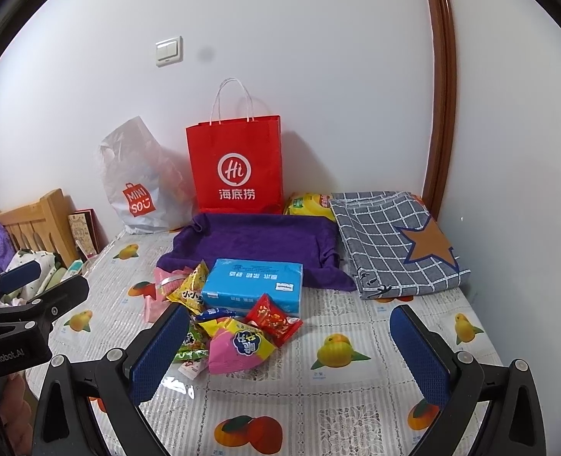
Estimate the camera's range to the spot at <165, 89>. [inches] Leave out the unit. 22.0
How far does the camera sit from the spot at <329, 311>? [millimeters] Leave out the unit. 377
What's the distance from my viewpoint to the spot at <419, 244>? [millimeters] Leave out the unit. 477
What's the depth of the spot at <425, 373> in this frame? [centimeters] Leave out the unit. 6.4
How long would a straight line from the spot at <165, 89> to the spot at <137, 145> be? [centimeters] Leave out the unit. 22.7
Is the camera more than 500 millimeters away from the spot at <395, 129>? yes
